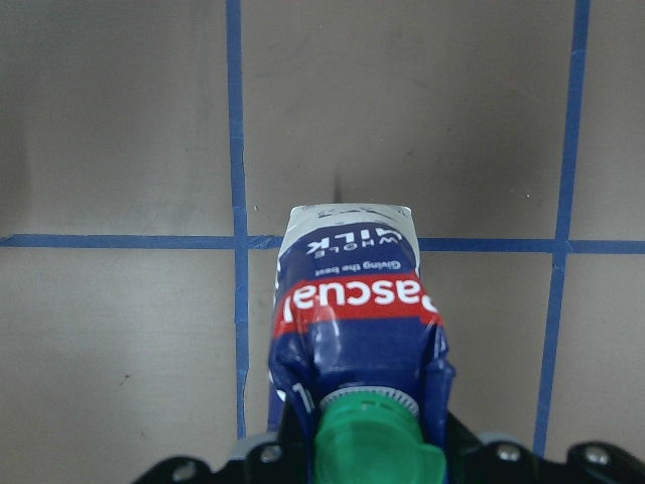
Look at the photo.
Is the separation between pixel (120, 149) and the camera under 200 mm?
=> no
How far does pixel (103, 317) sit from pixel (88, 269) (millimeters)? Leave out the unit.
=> 39
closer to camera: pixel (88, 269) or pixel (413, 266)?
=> pixel (413, 266)
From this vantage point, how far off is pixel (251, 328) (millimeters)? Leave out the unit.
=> 364
